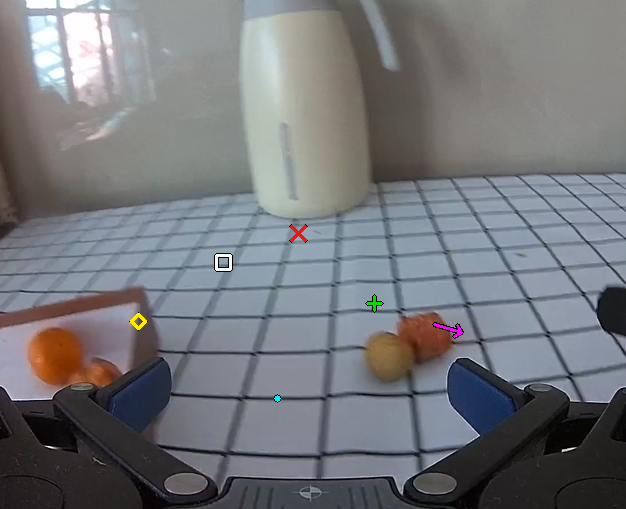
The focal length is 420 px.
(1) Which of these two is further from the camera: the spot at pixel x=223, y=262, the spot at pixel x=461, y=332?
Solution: the spot at pixel x=223, y=262
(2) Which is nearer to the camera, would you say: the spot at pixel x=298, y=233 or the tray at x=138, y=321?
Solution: the tray at x=138, y=321
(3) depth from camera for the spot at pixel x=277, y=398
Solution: about 22.9 centimetres
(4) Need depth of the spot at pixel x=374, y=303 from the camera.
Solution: about 30.5 centimetres
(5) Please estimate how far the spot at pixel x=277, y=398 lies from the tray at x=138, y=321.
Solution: about 9.2 centimetres
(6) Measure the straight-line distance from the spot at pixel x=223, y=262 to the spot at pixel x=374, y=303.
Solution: about 15.5 centimetres
